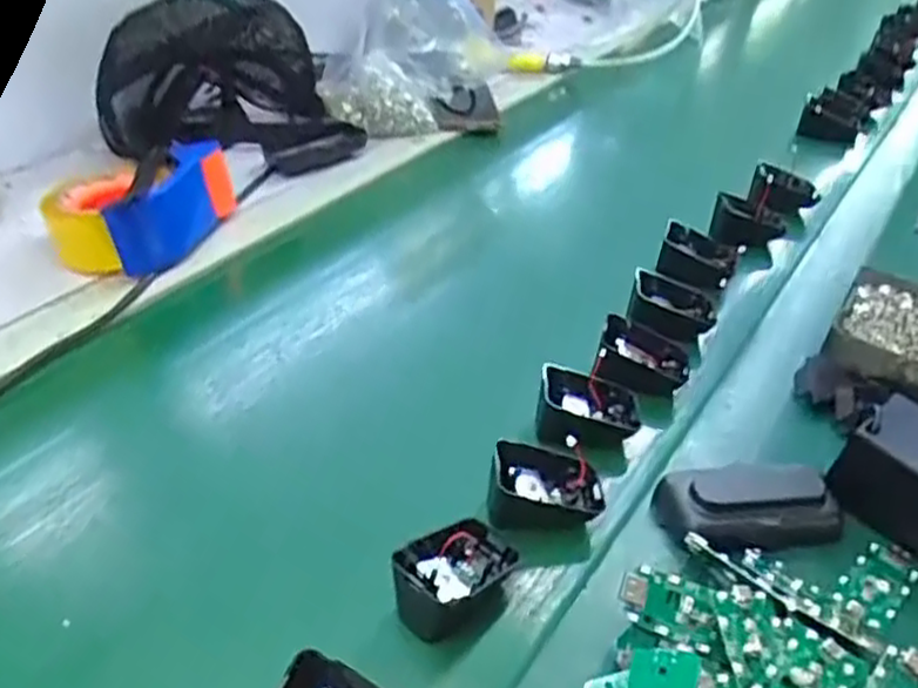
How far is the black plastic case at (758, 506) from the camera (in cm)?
47.6
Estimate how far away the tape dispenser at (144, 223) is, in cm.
67.9
